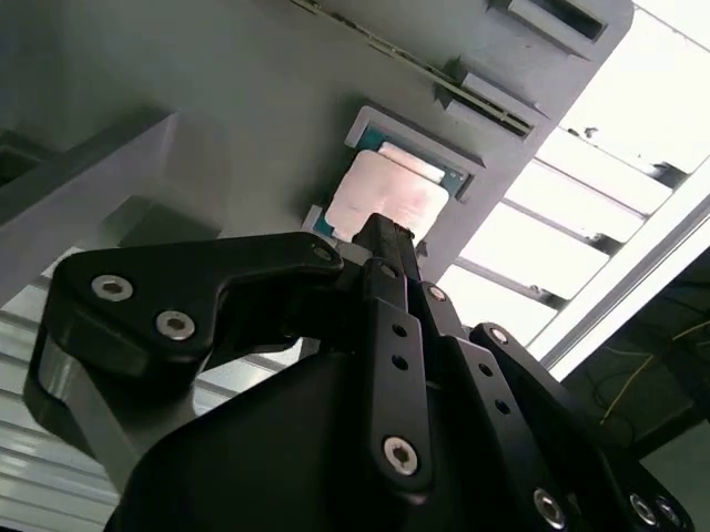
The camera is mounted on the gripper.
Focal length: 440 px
Q1. If I'm looking through this camera, how far away is pixel (x=402, y=349)? Roughly is fine.
A1. around 9 centimeters

Q2. depth of pixel (x=371, y=32)
Roughly is fine.
A2. around 16 centimeters

Q3. camera-to-pixel (x=307, y=53) minus camera-to-pixel (x=372, y=251)? Roughly is fine.
A3. around 3 centimeters

Q4. Depth to pixel (x=292, y=73), please. Roughly is fine.
A4. around 17 centimeters

